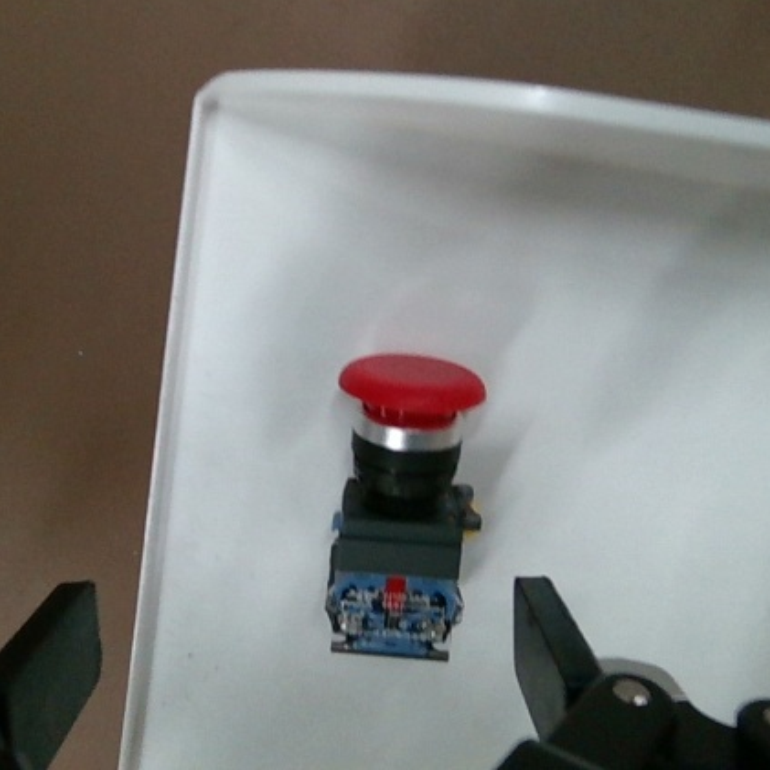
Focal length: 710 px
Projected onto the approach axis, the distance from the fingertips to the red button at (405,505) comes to 0.053 m.
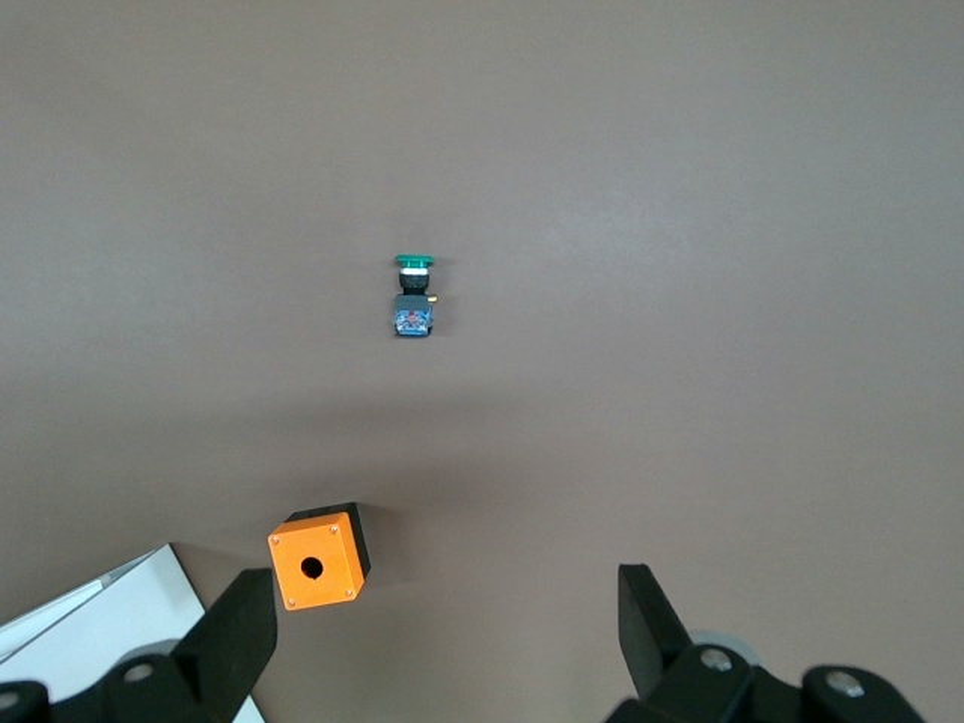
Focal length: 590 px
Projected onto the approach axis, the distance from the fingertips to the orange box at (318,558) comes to 0.376 m.
